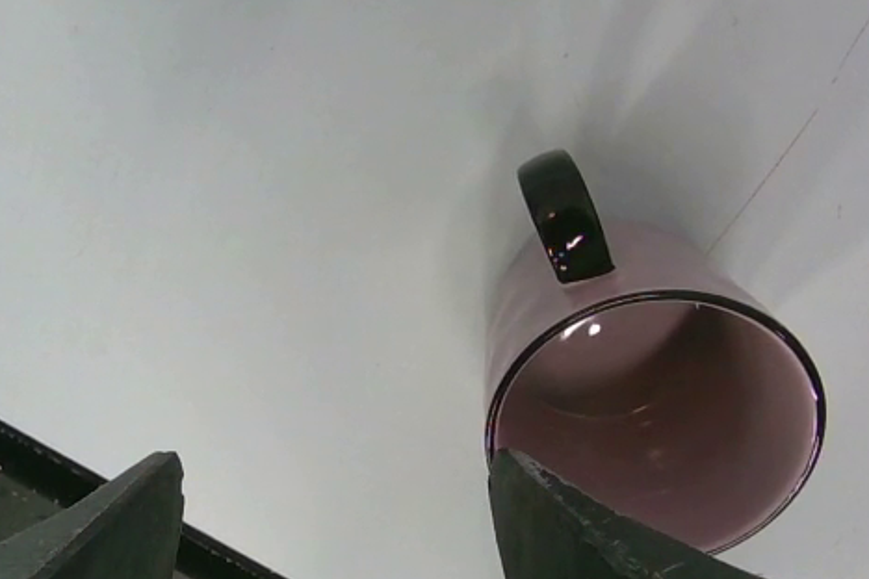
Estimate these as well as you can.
Guess the length of the handle at x=561, y=208. A rough figure will do. About 0.03 m
depth of the mug at x=648, y=381
A rough figure will do. About 0.27 m
